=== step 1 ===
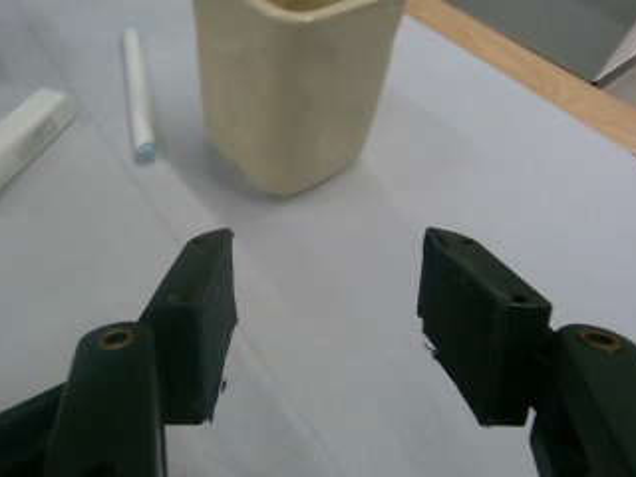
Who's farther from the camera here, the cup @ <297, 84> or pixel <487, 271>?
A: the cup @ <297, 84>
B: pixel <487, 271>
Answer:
A: the cup @ <297, 84>
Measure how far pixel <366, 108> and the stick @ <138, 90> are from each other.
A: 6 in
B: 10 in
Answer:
A: 6 in
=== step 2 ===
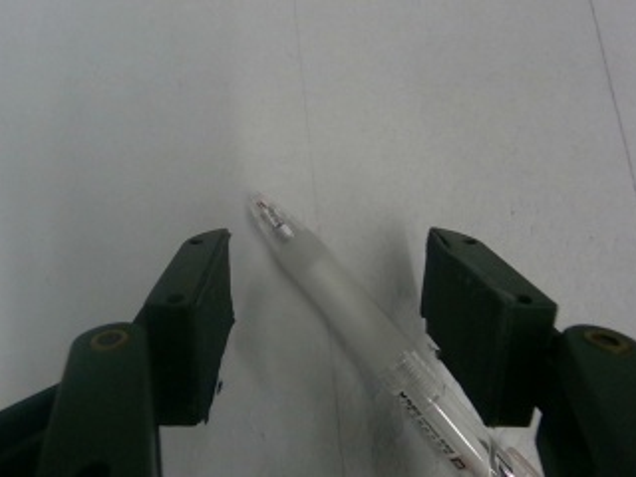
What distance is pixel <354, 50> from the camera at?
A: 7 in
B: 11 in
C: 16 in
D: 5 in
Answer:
D: 5 in
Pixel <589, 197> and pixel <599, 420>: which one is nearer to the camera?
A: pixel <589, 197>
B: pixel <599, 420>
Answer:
B: pixel <599, 420>
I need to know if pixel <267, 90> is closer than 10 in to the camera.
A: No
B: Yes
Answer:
B: Yes
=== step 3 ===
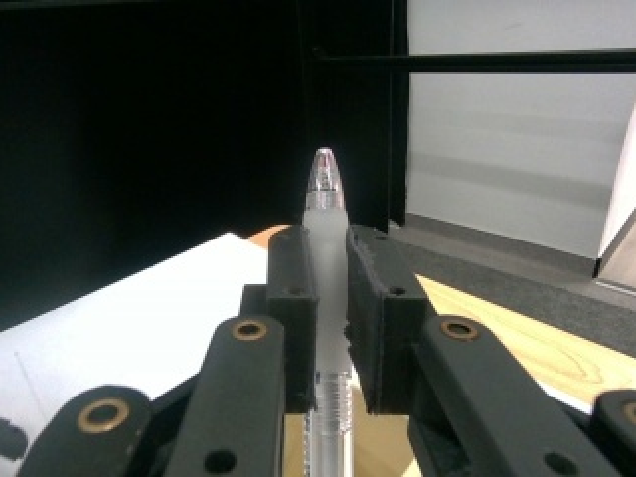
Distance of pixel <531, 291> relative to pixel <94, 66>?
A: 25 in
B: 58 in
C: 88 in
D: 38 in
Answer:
B: 58 in
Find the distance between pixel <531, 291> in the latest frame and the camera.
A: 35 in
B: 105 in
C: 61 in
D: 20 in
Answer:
C: 61 in
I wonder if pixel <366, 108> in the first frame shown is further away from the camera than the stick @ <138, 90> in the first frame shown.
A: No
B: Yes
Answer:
A: No
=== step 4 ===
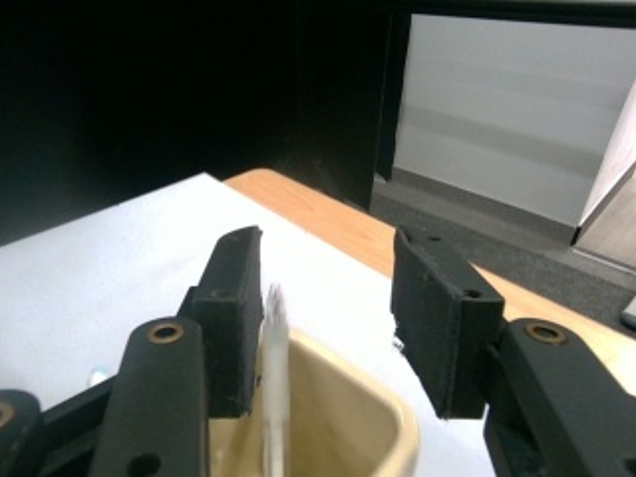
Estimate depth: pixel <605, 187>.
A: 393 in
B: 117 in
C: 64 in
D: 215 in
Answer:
C: 64 in
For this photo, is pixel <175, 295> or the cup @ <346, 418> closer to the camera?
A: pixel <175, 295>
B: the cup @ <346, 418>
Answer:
B: the cup @ <346, 418>
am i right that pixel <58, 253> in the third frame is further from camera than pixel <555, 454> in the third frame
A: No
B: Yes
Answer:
B: Yes
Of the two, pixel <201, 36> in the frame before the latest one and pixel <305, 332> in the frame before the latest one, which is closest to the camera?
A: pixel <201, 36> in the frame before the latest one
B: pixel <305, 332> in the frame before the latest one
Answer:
B: pixel <305, 332> in the frame before the latest one
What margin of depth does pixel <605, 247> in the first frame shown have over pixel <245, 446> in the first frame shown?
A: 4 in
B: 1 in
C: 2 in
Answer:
A: 4 in
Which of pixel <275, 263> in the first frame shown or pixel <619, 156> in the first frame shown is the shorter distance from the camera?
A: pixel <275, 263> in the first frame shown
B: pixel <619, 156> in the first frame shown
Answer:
A: pixel <275, 263> in the first frame shown
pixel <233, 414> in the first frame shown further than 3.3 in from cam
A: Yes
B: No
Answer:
A: Yes
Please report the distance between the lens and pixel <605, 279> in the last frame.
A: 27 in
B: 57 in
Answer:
B: 57 in
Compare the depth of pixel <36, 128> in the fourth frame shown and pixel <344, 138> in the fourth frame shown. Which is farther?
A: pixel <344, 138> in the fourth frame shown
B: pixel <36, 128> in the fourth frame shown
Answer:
A: pixel <344, 138> in the fourth frame shown
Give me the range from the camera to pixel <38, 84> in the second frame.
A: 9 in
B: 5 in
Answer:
B: 5 in
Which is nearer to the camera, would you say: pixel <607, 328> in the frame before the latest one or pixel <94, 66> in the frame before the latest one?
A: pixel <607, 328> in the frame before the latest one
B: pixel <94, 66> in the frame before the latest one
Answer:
B: pixel <94, 66> in the frame before the latest one
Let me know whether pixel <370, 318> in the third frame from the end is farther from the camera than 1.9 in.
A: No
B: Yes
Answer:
B: Yes
